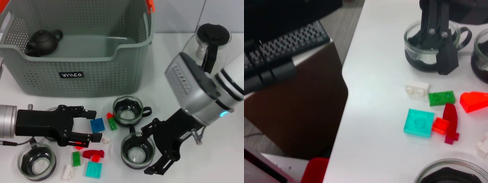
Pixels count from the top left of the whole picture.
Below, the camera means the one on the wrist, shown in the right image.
the teal block seen at (419, 122) grip opening ... 31 mm
